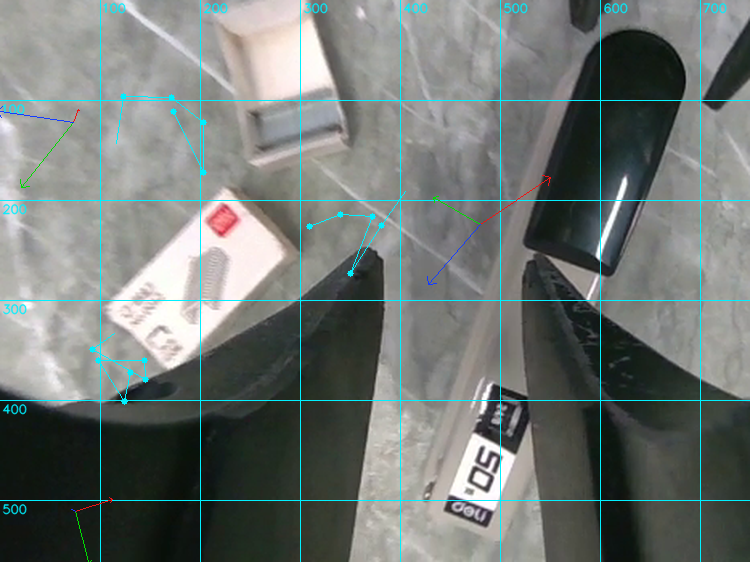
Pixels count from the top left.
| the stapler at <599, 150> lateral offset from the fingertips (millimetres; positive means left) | -36 |
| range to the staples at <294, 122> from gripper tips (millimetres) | 107 |
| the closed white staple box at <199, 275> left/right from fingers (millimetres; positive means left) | +81 |
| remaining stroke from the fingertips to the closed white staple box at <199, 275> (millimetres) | 31 |
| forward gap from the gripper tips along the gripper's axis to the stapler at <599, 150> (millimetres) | 37 |
